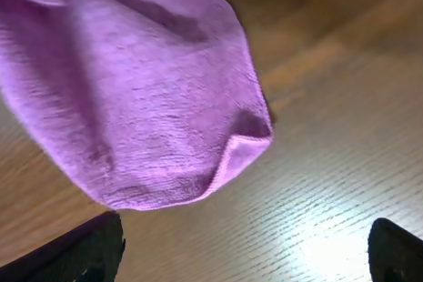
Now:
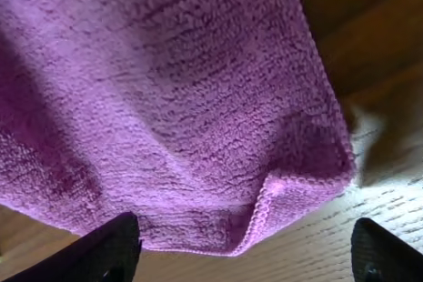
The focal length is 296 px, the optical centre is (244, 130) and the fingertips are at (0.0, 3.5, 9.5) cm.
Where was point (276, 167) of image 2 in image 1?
[235, 133]
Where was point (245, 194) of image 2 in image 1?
[215, 158]
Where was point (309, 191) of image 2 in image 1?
[251, 145]
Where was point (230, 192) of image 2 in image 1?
[207, 156]
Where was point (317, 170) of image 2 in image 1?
[255, 134]
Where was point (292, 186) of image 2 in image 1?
[242, 142]
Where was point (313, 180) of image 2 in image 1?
[253, 138]
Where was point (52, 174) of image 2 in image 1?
[91, 145]
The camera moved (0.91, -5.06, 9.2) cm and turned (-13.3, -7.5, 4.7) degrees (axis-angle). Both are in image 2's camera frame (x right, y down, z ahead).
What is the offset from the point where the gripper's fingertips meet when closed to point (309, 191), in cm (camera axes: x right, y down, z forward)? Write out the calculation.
Match in image 1: (251, 145)
Lens distortion: small
Corrected for the turn = (251, 145) rotated by (13.3, 7.5, -4.7) degrees = (289, 73)
Parallax in y = 73 − 191 = -118 px
Pixels from centre = 73 − 130 = -57 px
Depth = (focal length × move down − pixels from centre × move ahead) ÷ parallax = (296 × (-5.06) − (-57) × 9.2) ÷ (-118) = (-1497.76 − (-524.4)) ÷ (-118) = -973.36 ÷ (-118) = 8.2 cm
Right of the camera = (x − centre x) × depth ÷ focal length = (309 − 244) × 8.2 ÷ 296 = 1.8 cm
Down from the camera = (y − centre y) × depth ÷ focal length = (191 − 130) × 8.2 ÷ 296 = 1.7 cm
From the fingertips = (right, down, depth) − fingertips = (1.8, 1.7, 8.2) − (0.0, 3.5, 9.5) = (1.8, -1.8, -1.3) cm
Between the fingers? no
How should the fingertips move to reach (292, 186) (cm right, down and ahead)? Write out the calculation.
Match in image 1: (242, 142)
Lens distortion: small
Corrected for the turn = (242, 142) rotated by (13.3, 7.5, -4.7) degrees = (280, 71)
Parallax in y = 71 − 186 = -115 px
Pixels from centre = 71 − 130 = -59 px
Depth = (focal length × move down − pixels from centre × move ahead) ÷ parallax = (296 × (-5.06) − (-59) × 9.2) ÷ (-115) = (-1497.76 − (-542.8)) ÷ (-115) = -954.96 ÷ (-115) = 8.3 cm
Right of the camera = (x − centre x) × depth ÷ focal length = (292 − 244) × 8.3 ÷ 296 = 1.3 cm
Down from the camera = (y − centre y) × depth ÷ focal length = (186 − 130) × 8.3 ÷ 296 = 1.6 cm
From the fingertips = (right, down, depth) − fingertips = (1.3, 1.6, 8.3) − (0.0, 3.5, 9.5) = (1.3, -1.9, -1.2) cm
Between the fingers? no
